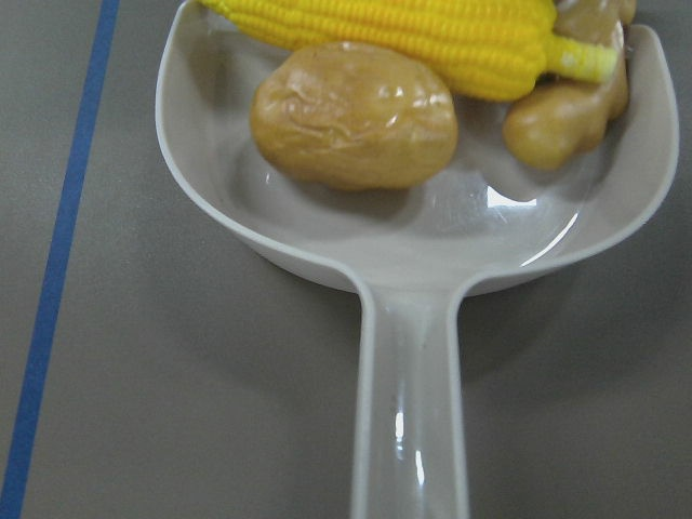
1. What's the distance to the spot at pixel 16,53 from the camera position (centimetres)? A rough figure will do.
27 centimetres
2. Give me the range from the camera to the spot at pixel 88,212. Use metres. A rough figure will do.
0.25 metres
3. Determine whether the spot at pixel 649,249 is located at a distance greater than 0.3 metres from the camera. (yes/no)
no
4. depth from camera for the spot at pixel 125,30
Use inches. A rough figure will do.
11 inches
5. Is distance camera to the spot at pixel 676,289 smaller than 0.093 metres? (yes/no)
no
